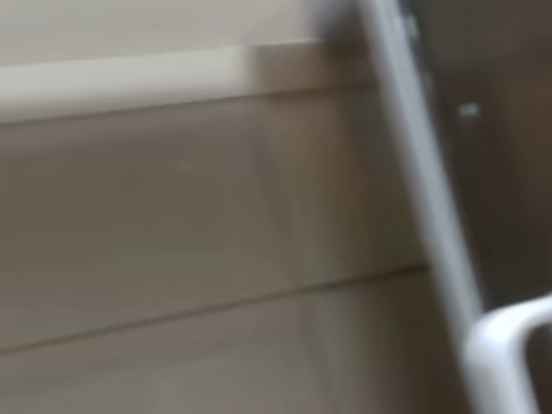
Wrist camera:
How far away from the viewer does the spot at pixel [320, 16] sit? [inches] 13
How far is the spot at pixel [108, 258] from me, looking through this camera? [inches] 13
i need the depth for the spot at pixel [117, 316]
[inches] 13
Report the depth value at the spot at pixel [223, 282]. [inches] 13
